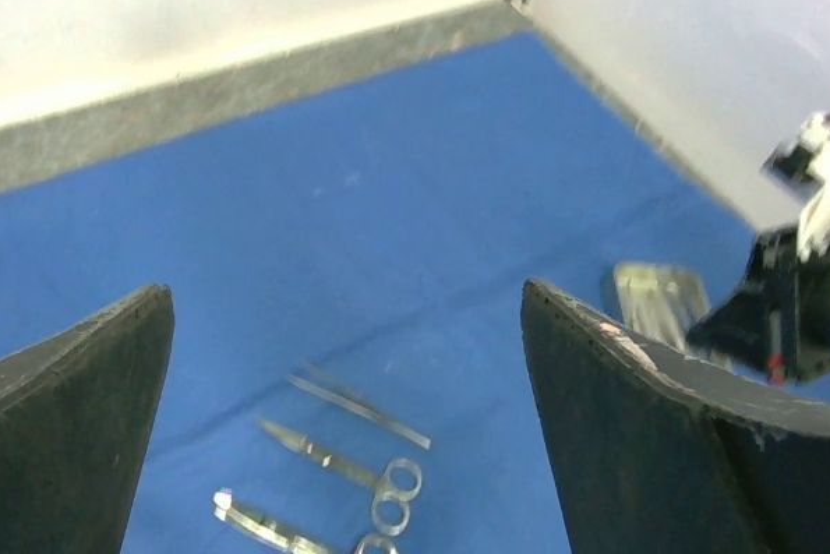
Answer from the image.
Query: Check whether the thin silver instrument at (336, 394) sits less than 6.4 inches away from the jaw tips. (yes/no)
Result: No
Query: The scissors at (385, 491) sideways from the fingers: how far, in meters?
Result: Just about 0.027 meters to the right.
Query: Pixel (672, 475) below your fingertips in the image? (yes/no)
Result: Yes.
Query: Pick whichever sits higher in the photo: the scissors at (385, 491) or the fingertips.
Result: The fingertips are higher in the photo.
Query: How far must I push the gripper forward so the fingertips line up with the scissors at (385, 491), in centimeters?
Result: Approximately 4.9 centimeters.
